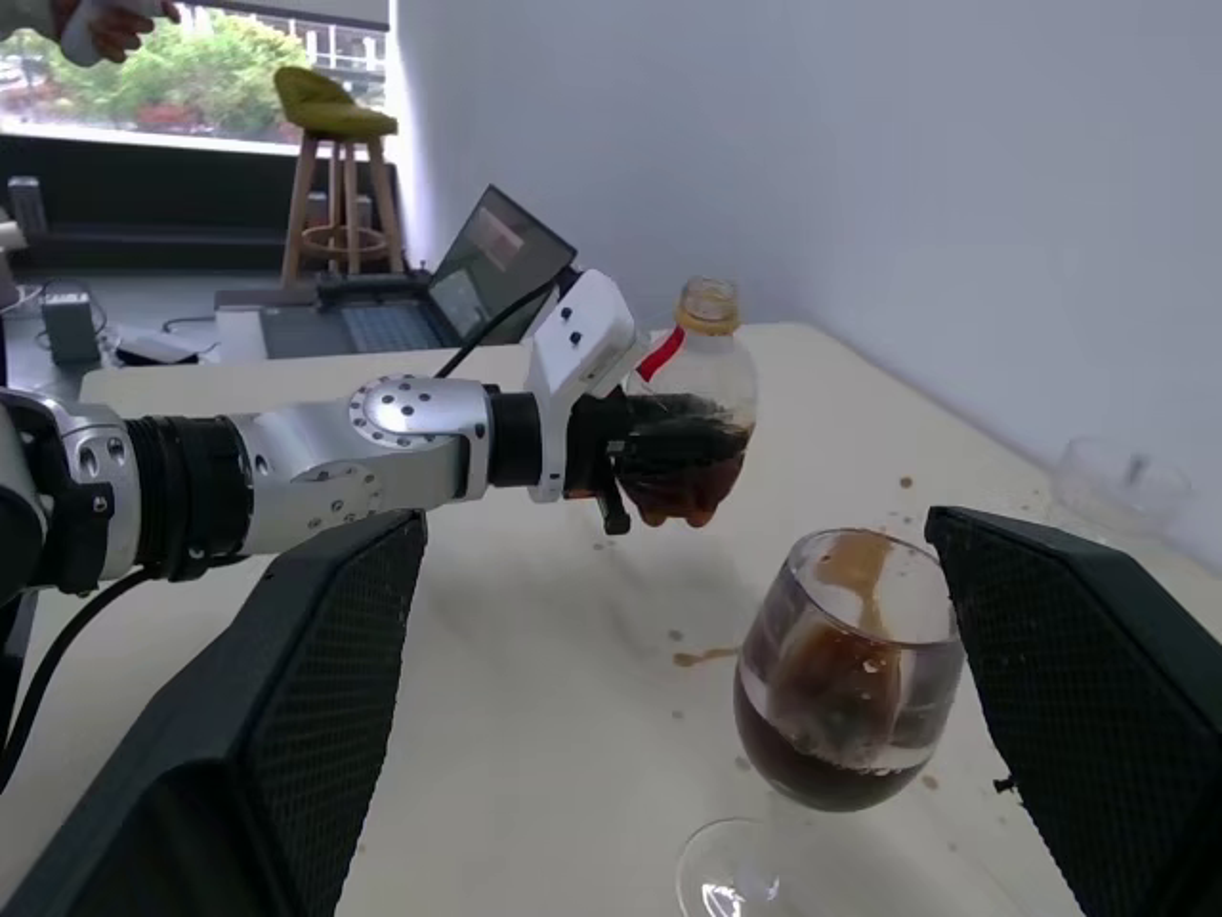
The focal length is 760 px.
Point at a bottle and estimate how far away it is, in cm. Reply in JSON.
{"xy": [690, 390], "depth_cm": 38.2}
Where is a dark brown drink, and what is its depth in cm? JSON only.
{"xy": [829, 788], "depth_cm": 23.8}
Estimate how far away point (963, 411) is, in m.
0.777
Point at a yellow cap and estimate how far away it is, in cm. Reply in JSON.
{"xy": [707, 310], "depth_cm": 37.3}
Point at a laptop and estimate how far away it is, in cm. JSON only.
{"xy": [503, 256], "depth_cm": 102.6}
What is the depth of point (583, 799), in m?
0.347
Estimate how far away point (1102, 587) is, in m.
0.072
